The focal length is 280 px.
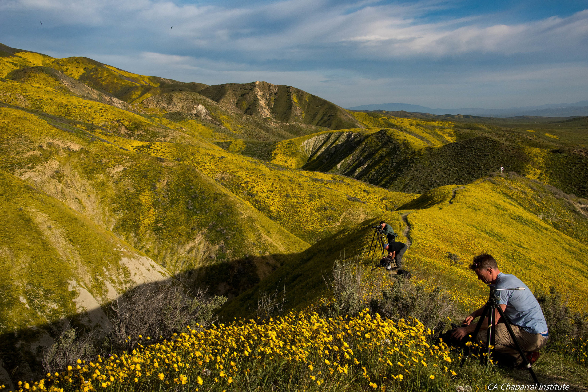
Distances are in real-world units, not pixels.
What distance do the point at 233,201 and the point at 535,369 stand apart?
154 ft

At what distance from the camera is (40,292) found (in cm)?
2428

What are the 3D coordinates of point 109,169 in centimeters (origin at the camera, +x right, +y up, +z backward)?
(-3183, 451, -4869)

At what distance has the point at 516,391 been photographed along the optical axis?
5652mm

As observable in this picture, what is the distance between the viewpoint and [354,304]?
9.09m

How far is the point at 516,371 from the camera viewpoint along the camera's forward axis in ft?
21.6

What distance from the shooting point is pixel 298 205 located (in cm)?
5888

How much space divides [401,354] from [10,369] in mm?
26915

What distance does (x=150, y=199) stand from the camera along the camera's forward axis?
47500mm

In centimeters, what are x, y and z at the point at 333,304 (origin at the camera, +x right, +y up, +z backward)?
(141, -389, -1007)

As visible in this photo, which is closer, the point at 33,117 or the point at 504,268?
the point at 504,268

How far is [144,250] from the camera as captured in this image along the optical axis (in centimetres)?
4119

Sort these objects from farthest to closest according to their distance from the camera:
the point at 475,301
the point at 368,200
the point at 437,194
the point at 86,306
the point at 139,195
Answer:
the point at 368,200, the point at 139,195, the point at 437,194, the point at 86,306, the point at 475,301

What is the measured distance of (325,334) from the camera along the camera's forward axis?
6578mm

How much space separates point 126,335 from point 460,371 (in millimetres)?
16975

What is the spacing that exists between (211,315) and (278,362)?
1205 cm

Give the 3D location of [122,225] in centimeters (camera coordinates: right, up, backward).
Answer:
(-2629, -455, -4325)

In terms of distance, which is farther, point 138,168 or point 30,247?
point 138,168

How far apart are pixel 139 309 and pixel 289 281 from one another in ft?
36.0

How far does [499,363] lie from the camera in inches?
267

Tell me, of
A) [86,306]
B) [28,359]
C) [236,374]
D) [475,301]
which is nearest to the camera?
[236,374]

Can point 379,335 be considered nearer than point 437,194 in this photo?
Yes

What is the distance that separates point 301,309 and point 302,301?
364 centimetres
